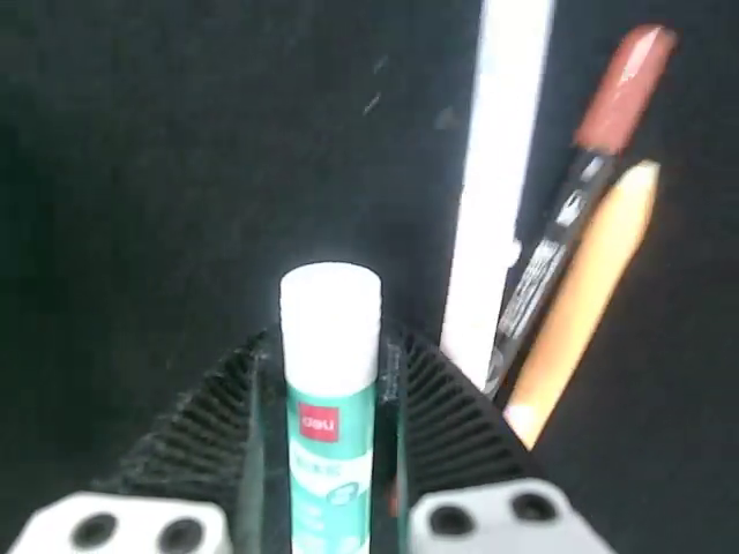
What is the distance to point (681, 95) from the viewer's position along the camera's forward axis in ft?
0.394

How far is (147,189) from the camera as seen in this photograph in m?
0.127

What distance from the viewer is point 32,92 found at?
11.9cm

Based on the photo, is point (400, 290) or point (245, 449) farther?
point (400, 290)

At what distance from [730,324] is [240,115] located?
138 millimetres

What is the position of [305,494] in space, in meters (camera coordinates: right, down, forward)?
(-0.014, 0.055, 0.128)

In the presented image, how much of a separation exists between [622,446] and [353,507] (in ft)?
0.273

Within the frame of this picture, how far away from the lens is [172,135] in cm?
12.3

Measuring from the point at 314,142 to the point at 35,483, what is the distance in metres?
0.135

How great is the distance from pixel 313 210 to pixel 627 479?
0.410ft

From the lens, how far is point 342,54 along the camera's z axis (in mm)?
117

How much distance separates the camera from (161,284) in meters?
0.136

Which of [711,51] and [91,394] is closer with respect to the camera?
[711,51]

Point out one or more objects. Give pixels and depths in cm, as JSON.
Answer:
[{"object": "white pen", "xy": [494, 173], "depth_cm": 11.5}, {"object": "glue stick", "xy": [330, 309], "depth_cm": 10.6}]

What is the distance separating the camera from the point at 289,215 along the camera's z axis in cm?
13.0

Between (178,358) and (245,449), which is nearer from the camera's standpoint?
(245,449)

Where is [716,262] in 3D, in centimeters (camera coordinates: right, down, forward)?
(9.1, -0.2, 13.5)

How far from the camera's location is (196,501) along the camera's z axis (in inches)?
3.11
